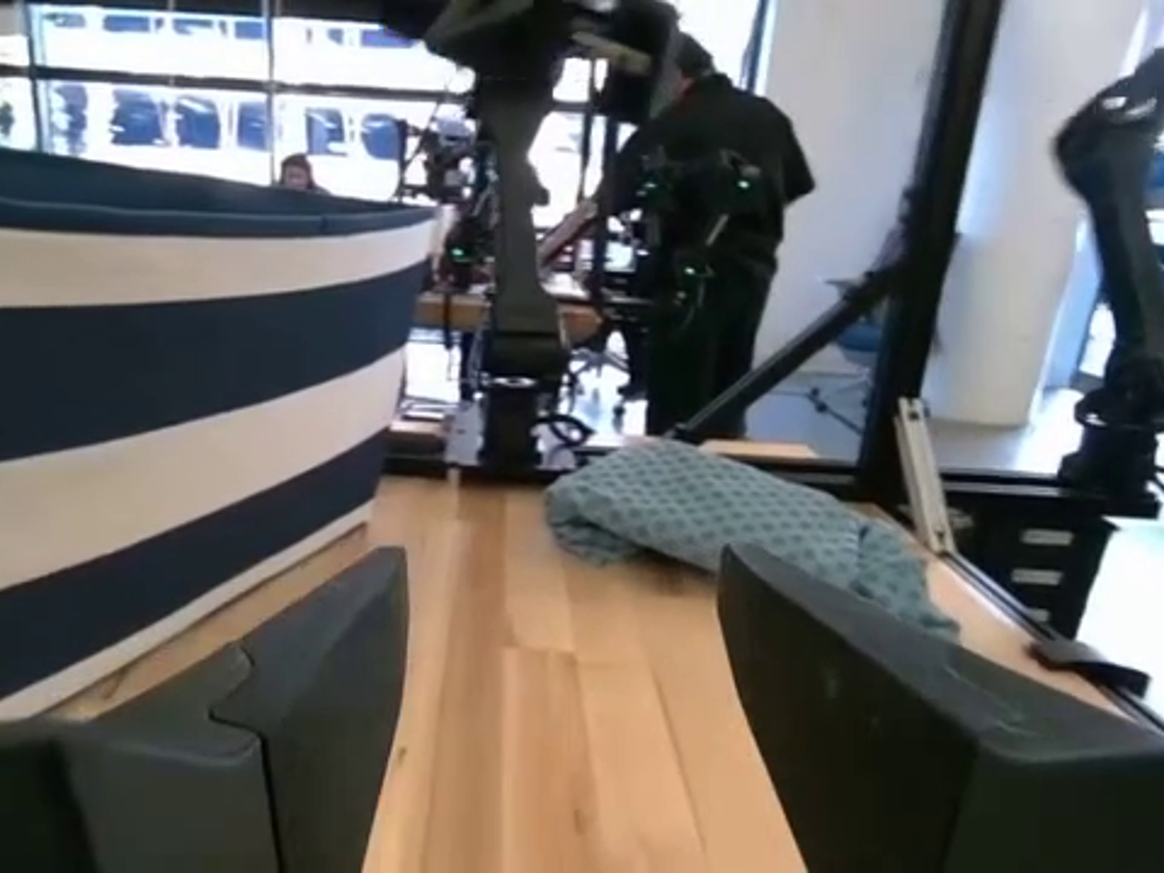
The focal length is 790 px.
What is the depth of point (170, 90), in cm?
416.1
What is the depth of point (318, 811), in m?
0.070
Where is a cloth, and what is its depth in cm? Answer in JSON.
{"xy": [665, 498], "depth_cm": 62.1}
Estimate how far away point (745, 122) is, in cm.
206.7
